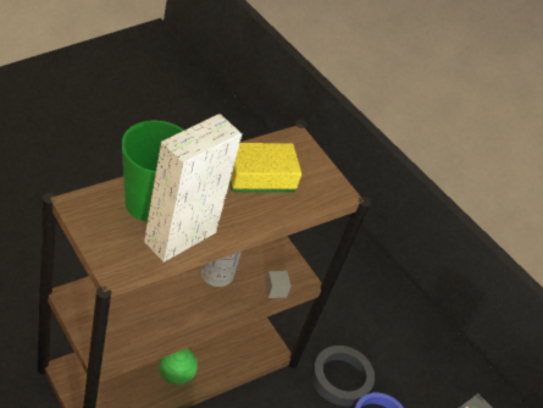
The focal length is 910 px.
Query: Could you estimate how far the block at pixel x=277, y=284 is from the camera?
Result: 1.36 m
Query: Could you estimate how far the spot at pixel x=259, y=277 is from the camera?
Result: 1.39 m
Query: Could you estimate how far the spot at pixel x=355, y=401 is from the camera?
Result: 1.53 m
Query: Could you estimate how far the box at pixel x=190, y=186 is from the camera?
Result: 1.03 m
